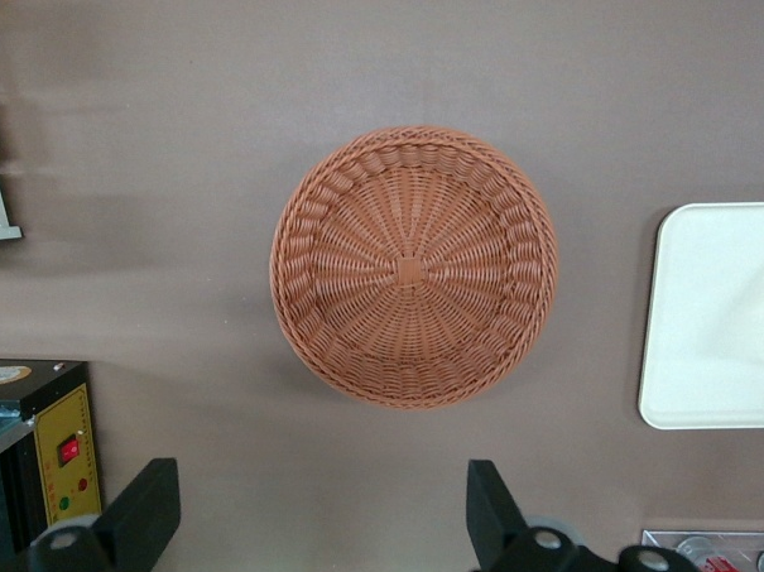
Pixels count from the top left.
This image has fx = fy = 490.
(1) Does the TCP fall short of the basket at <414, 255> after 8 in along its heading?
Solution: yes
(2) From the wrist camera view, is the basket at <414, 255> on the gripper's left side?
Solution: no
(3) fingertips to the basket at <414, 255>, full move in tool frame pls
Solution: right by 2.8 in, then up by 1.9 in, then forward by 15.2 in
